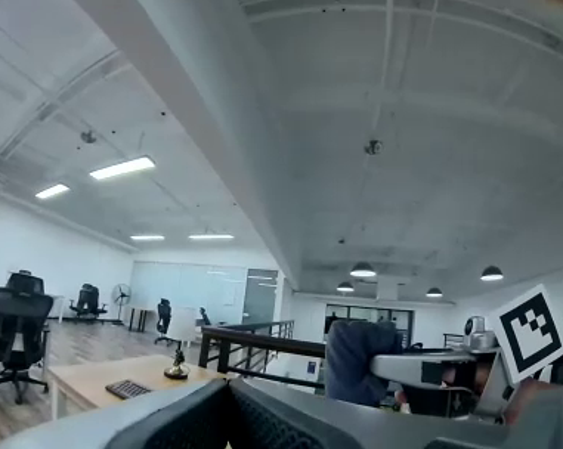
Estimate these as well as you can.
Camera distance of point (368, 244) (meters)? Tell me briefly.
5.73 metres.
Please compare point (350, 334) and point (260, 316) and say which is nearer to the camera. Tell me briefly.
The closer one is point (350, 334).
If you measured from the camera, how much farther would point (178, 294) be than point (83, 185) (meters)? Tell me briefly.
By about 1.51 metres.
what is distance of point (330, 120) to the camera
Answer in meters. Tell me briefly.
Point (330, 120) sits about 2.80 metres away.
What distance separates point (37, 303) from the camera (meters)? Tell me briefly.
Point (37, 303) sits about 1.03 metres away.
